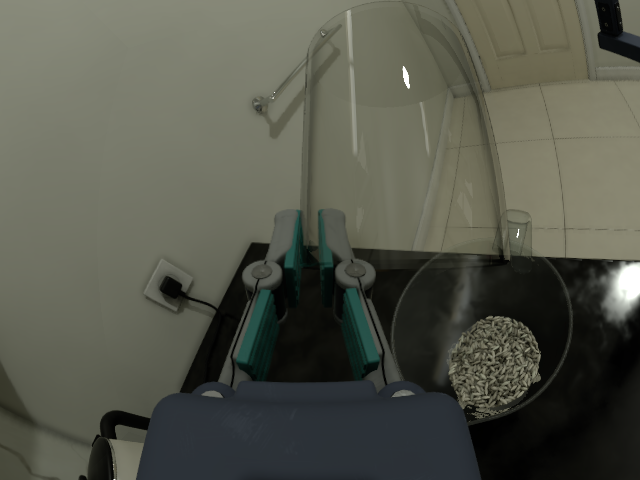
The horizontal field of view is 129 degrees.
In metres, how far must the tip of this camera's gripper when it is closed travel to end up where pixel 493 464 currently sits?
0.275

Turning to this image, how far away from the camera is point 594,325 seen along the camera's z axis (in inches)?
7.08

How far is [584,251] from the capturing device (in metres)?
0.805

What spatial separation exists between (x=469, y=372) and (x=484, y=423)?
0.063 metres

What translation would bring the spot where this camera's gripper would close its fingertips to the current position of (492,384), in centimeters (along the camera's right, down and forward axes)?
(15.5, 12.3, 5.7)

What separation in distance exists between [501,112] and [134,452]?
217.4cm

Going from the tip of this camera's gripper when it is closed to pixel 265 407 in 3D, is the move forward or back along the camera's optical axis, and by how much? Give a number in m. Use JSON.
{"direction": "back", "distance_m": 0.086}

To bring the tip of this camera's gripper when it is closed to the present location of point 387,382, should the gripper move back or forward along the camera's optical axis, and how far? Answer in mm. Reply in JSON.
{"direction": "back", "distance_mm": 62}

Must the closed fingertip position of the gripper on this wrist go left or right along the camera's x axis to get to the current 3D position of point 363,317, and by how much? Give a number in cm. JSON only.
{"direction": "right", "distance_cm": 1.8}

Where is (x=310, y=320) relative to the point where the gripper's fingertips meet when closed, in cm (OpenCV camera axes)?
(-1.0, 12.1, 28.9)

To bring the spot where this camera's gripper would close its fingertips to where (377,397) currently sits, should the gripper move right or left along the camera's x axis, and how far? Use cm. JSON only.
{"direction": "right", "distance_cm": 1.7}

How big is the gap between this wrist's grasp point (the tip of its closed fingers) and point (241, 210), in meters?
0.554

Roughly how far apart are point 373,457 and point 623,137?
1.874 meters

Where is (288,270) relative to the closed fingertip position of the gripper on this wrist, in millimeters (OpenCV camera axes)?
(-7, 9, -30)

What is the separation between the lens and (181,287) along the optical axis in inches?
20.47

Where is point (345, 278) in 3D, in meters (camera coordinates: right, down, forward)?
(0.009, 0.014, 0.099)

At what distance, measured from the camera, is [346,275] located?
0.100m

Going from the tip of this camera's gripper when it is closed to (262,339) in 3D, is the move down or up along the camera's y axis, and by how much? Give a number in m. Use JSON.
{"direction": "down", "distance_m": 0.029}

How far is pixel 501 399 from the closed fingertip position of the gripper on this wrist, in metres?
0.210

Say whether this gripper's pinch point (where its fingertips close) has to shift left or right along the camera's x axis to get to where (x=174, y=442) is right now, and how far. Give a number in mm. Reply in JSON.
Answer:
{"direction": "left", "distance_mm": 24}
